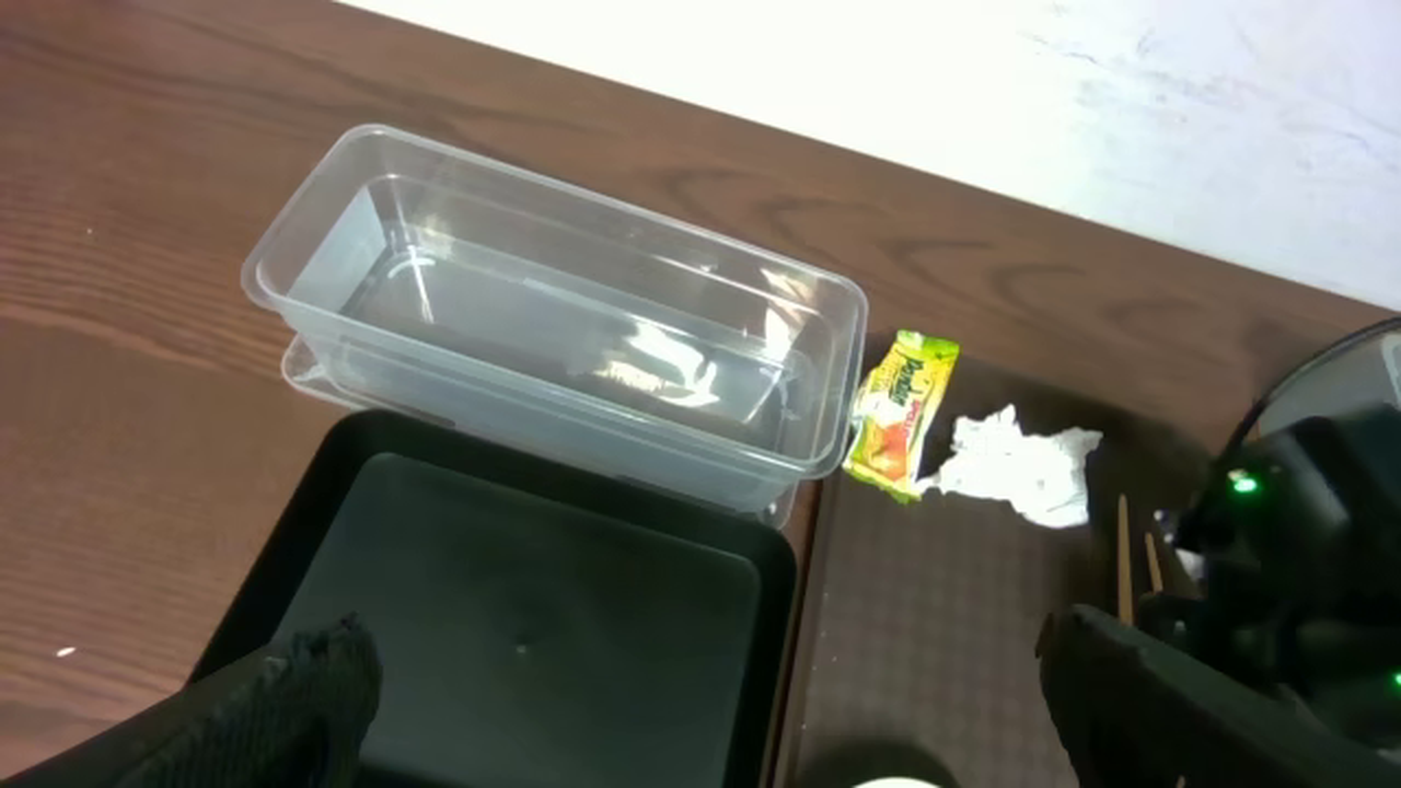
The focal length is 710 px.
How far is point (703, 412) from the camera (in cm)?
47.5
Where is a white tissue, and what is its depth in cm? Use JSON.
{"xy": [1010, 467], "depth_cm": 48.0}
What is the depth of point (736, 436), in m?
0.471
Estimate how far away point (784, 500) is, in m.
0.449
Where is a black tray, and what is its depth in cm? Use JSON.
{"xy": [572, 603], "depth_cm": 40.1}
